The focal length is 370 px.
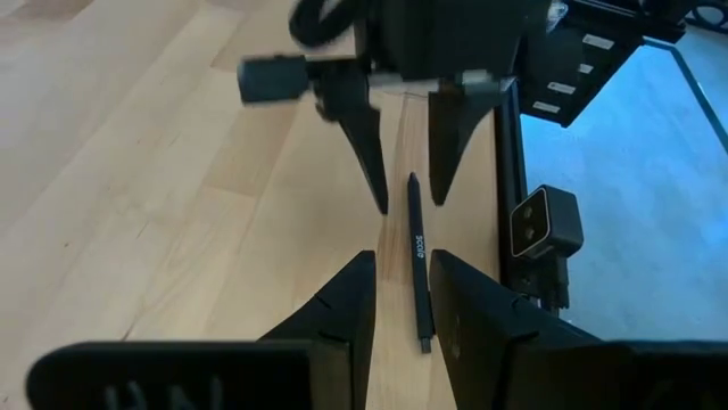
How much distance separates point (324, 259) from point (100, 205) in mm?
161

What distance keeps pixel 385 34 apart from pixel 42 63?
12.90 inches

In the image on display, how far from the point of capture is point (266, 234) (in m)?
0.266

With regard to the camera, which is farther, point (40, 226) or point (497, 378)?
point (40, 226)

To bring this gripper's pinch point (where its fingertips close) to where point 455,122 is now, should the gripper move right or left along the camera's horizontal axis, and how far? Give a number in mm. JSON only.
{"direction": "right", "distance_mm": 40}

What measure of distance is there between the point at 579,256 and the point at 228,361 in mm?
1424

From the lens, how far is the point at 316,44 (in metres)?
0.180

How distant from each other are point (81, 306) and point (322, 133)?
8.37 inches

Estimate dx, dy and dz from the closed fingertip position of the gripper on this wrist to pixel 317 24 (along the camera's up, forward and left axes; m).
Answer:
(0.106, 0.064, 0.033)

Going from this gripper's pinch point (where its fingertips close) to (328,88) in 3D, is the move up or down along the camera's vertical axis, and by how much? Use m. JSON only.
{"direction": "up", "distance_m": 0.081}

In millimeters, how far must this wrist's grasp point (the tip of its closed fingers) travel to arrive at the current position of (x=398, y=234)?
178

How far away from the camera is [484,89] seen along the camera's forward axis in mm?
196

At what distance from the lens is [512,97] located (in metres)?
0.401

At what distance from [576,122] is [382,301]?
1.729 meters

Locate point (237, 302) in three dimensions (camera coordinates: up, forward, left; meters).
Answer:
(-0.060, 0.237, 0.084)

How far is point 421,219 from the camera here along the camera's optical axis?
29.3 centimetres

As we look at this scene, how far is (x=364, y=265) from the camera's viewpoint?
0.310 ft

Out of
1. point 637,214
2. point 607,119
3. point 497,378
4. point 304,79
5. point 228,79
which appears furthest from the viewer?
point 607,119

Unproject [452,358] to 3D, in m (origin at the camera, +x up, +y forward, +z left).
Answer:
(-0.035, 0.086, -0.020)

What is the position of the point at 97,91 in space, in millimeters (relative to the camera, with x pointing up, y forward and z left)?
(99, 308, 229)

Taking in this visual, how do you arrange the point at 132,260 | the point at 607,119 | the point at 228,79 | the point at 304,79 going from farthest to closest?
the point at 607,119 → the point at 228,79 → the point at 132,260 → the point at 304,79

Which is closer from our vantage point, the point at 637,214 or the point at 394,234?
the point at 394,234

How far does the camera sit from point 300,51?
15.23 inches

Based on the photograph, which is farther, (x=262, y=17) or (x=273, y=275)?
(x=262, y=17)

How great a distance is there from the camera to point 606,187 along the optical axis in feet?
4.761

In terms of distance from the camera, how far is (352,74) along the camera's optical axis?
18.9 centimetres

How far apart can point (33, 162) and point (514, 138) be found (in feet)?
1.326
